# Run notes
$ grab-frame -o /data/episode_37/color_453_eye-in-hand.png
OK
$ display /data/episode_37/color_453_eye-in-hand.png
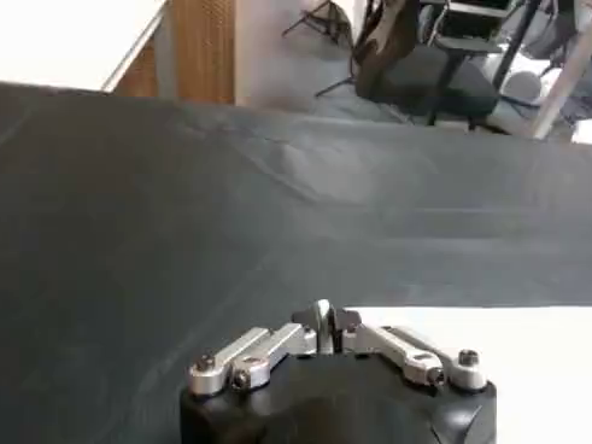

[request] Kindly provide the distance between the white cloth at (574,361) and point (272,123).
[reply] Roughly 29.9 cm
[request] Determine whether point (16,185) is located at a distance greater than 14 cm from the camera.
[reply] Yes
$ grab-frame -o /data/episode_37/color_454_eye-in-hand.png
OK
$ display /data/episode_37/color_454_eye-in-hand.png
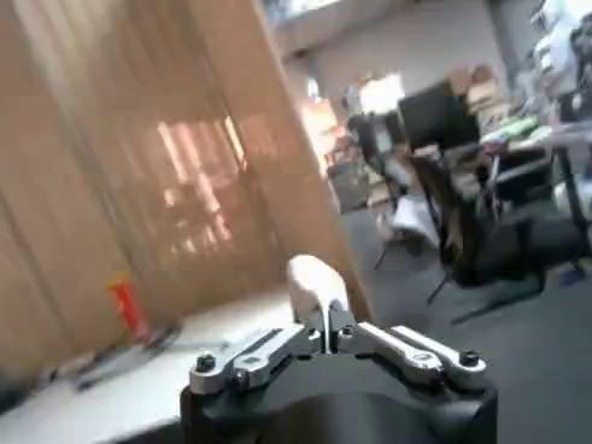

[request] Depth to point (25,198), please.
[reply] Roughly 137.2 cm
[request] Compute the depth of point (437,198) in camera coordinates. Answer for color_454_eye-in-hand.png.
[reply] Roughly 191.0 cm
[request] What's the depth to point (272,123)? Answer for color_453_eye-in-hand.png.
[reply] Roughly 38.2 cm
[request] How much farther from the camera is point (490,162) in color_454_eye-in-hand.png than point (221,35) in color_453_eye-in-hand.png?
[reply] 139.2 cm
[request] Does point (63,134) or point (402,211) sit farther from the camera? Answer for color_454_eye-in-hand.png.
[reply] Point (402,211)
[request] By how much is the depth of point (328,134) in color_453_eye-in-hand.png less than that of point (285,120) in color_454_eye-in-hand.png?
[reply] 74.0 cm
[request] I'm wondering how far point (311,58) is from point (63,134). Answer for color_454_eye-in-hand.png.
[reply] Roughly 475.6 cm
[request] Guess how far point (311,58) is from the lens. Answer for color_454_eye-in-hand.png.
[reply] Roughly 554.0 cm
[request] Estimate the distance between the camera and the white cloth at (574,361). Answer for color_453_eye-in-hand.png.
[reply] Roughly 22.6 cm
